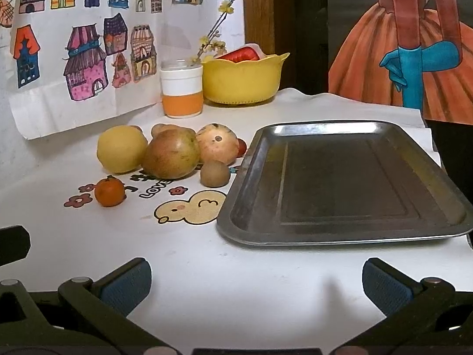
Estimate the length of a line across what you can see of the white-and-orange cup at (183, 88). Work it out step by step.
True size ≈ 7.7 cm
Edge pixels: (161, 90), (202, 88)
Size in the image = √((202 − 161)² + (90 − 88)²) = 41 px
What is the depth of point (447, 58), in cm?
80.2
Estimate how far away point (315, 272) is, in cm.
20.3
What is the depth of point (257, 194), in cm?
30.4
